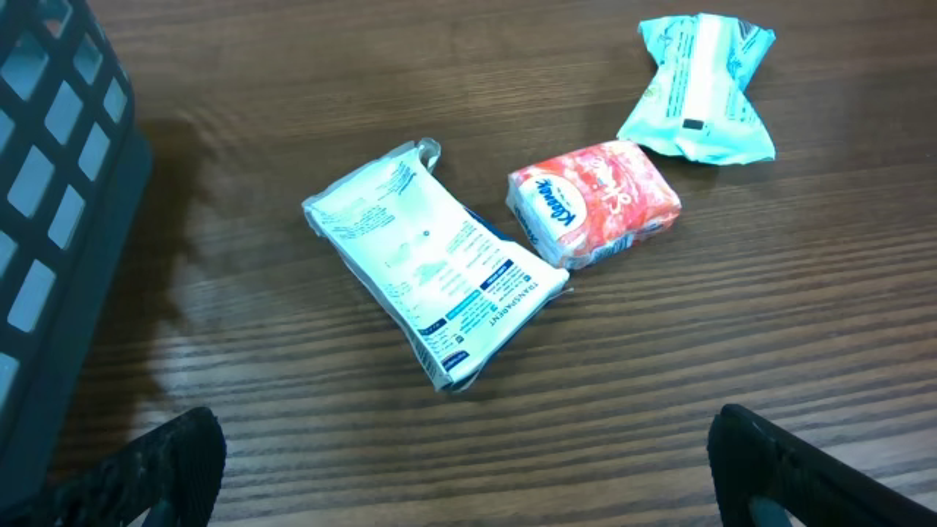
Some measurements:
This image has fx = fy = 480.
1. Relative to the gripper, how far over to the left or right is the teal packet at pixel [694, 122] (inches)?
5.0 in to the right
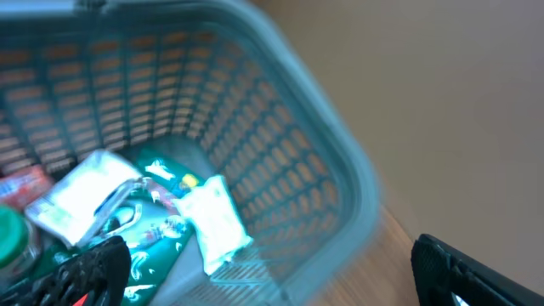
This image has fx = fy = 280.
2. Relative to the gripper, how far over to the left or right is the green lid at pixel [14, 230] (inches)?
9.7 in to the left
